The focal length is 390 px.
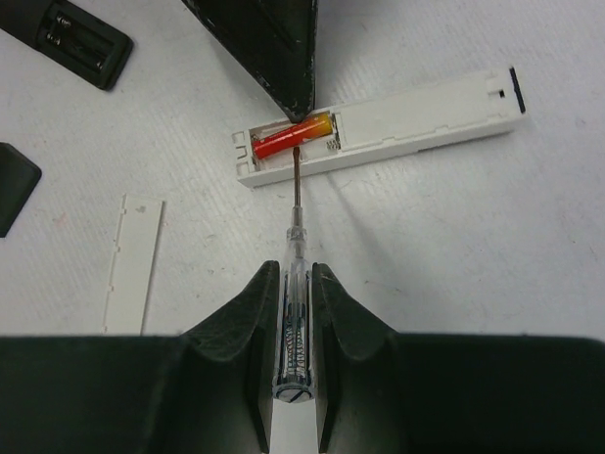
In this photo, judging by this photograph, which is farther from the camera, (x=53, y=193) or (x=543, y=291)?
(x=53, y=193)

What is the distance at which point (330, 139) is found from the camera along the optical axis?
200 mm

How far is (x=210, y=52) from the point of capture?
23.5 cm

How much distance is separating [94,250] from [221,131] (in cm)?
11.6

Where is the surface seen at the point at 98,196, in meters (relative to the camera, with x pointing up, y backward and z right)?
(0.020, -0.251, -0.134)

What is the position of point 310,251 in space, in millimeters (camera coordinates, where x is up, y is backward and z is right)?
(-15, -229, 5)

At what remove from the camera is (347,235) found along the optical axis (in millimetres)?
225

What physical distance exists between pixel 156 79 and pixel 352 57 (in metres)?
0.124

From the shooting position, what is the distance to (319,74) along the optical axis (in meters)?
0.225

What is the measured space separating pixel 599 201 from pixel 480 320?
0.291 ft

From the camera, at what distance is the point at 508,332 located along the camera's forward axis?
8.32 inches

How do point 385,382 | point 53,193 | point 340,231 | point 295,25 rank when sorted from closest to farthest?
1. point 385,382
2. point 295,25
3. point 340,231
4. point 53,193

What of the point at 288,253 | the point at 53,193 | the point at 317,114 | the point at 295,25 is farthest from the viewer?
the point at 53,193

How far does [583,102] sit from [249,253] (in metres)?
0.202

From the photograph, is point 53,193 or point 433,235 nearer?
point 433,235

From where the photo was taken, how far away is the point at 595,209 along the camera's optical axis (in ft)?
0.663

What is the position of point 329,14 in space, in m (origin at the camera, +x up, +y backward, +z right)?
(0.124, -0.223, 0.016)

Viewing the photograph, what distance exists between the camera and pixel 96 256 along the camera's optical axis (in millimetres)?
253

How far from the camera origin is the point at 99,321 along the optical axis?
9.98 inches

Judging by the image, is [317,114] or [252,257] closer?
[317,114]

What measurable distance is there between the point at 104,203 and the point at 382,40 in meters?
0.200

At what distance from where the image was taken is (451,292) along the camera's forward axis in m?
0.216

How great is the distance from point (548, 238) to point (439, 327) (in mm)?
76
